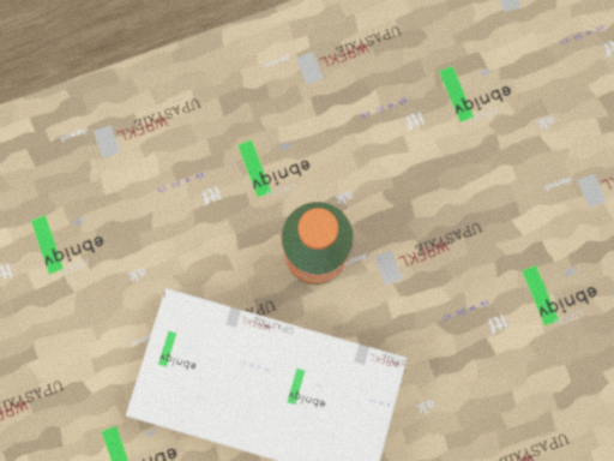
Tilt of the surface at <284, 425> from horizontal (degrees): 0
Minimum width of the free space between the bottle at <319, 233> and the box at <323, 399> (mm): 43
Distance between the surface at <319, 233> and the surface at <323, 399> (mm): 174
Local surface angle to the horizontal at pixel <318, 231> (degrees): 0
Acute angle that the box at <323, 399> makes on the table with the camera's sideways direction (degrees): 16
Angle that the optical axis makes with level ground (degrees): 82
